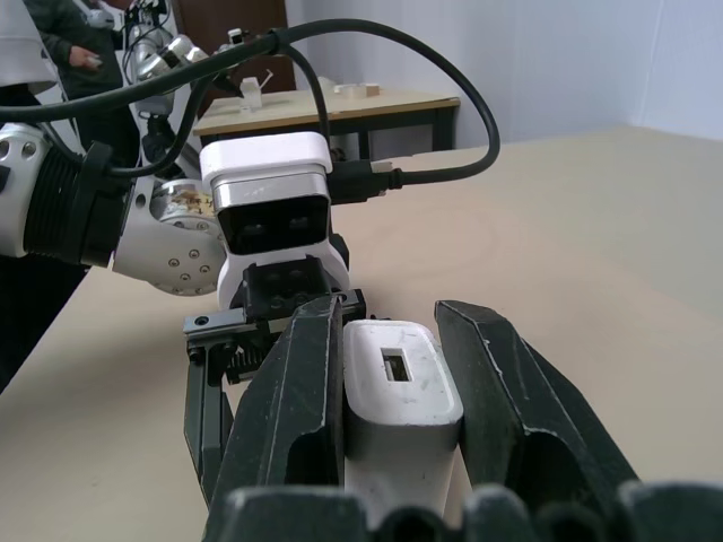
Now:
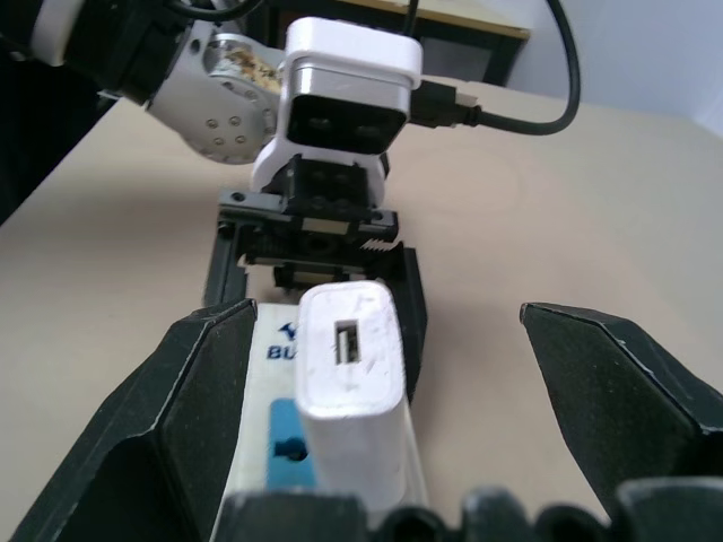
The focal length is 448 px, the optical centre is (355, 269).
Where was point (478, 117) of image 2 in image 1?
[401, 179]
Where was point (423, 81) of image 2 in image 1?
[334, 164]
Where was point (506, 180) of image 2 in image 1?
[472, 229]
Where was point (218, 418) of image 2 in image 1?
on the gripper
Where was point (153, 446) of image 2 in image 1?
on the gripper
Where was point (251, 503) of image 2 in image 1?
on the gripper
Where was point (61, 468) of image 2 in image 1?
on the gripper
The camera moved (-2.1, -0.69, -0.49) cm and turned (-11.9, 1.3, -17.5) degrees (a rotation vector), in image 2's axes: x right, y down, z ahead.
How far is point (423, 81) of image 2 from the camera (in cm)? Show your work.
Same point in image 1: (334, 164)
Lens distortion: small
Without the rotation = (334, 164) rotated by (11.9, -1.3, 17.5) degrees = (372, 57)
Parallax in x = 372 - 423 = -51 px
Pixels from centre = 372 - 355 = 17 px
Depth = (focal length · move right - pixels from centre · move ahead) / parallax = (448 · (-2.1) - 17 · (-0.49)) / (-51) = (-940.8 - (-8.33)) / (-51) = -932.47 / (-51) = 18.3 cm
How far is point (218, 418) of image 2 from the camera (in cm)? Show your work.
Same point in image 1: it moves with the camera, so can't triangulate
Depth ≈ 7.7 cm
